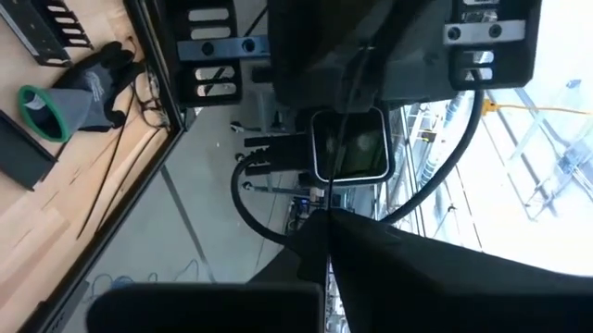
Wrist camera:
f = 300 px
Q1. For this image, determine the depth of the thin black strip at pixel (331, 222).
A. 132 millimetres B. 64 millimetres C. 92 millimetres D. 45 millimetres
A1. C

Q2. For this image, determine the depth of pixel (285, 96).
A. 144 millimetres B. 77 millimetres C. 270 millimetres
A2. A

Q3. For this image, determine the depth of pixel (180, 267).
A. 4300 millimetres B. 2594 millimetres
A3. B

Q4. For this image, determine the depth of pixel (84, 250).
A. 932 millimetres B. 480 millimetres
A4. B

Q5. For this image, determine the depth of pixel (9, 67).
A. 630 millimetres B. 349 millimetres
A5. B

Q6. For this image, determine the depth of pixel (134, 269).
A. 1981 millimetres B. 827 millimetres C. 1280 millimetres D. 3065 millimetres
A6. A

